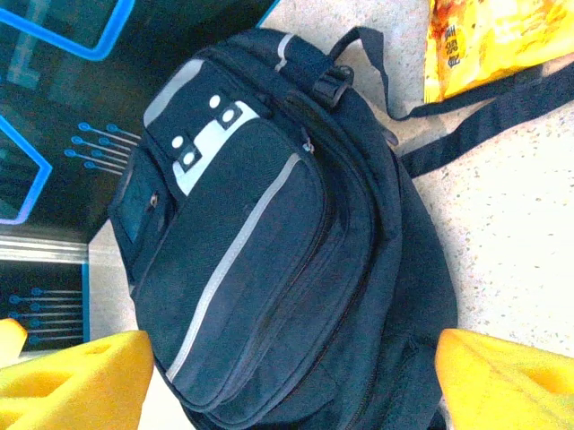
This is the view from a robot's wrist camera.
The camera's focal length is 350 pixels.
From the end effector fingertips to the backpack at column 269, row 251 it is 15.3 cm.
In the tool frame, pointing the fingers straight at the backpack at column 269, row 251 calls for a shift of 1.5 cm to the left and 5.6 cm down.
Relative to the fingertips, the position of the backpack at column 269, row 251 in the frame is higher.
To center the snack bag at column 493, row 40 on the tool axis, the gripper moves 14.3 cm to the right and 7.7 cm up.
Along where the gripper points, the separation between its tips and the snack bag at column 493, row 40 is 20.9 cm.
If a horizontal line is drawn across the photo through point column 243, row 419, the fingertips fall above it.
